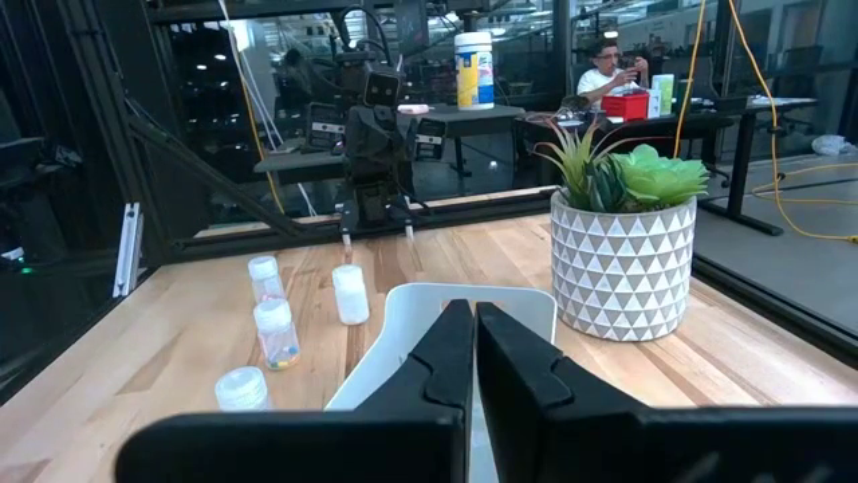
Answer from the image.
**Question:** With x increasing rightward, is the step dx from the white cap at (x=239, y=388) to the image centre positive?
**Answer:** yes

**Question:** Which of the small whitish pill bottle at (x=272, y=314) or the white cap at (x=239, y=388) has the larger y coordinate if y increases upward in the image?
**Answer:** the small whitish pill bottle

**Question:** Suppose you trimmed away the right half of the picture. Would most of the white cap at (x=239, y=388) remain?
**Answer:** yes

**Question:** If the arm jogs its gripper a bit to the right in the camera image, does that move it toward or away from the small whitish pill bottle at (x=272, y=314)?
**Answer:** away from

